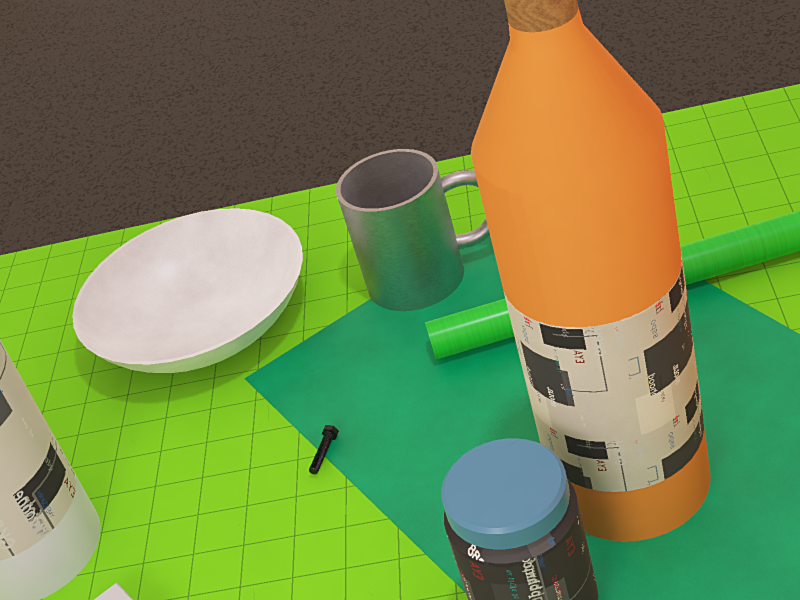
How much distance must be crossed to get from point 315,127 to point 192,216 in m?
1.425

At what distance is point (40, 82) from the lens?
2800 mm

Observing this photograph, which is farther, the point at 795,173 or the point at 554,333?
the point at 795,173

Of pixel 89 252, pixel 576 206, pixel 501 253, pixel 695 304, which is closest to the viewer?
pixel 576 206

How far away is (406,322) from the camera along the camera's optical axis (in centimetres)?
90.6

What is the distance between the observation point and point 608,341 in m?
0.632

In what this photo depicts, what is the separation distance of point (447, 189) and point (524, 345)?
0.251m

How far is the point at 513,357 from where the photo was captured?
855mm

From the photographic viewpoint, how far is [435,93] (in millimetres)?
2391

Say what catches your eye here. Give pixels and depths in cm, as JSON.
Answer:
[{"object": "bowl", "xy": [189, 291], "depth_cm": 98.7}, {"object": "mug", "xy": [408, 232], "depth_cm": 87.5}]

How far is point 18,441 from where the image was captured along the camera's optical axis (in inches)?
29.25

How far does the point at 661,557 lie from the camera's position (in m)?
0.709

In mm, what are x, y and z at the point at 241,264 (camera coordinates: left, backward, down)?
(116, -985, -26)

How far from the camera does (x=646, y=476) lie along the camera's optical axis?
0.691 m

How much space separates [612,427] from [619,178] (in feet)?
0.479

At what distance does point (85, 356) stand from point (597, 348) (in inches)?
18.02

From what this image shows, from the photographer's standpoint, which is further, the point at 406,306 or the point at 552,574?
the point at 406,306

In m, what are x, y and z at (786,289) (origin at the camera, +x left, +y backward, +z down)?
(-0.243, -0.846, -0.007)
